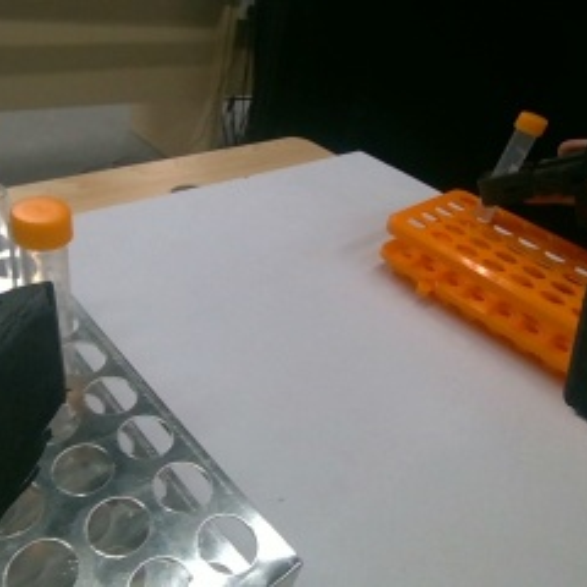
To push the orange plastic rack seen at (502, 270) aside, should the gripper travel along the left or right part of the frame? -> right
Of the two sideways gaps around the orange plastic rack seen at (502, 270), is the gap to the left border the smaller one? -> no
